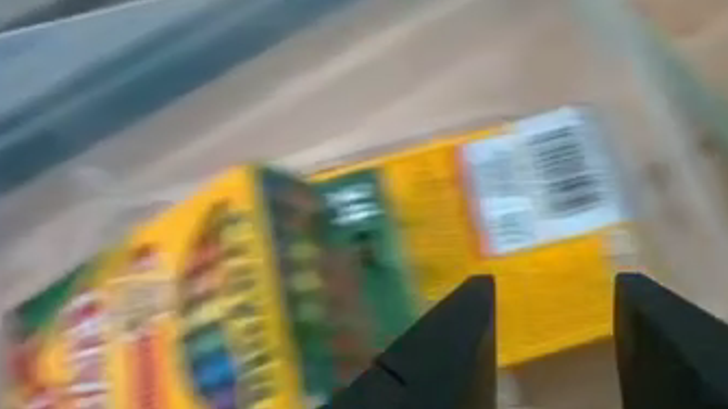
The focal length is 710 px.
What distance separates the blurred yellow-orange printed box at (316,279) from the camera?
Its depth is about 18.4 centimeters.
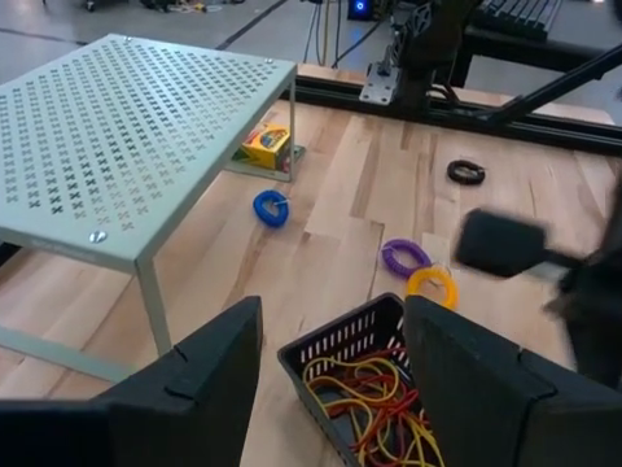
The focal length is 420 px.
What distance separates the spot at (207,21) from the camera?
Its depth is about 382.3 centimeters.
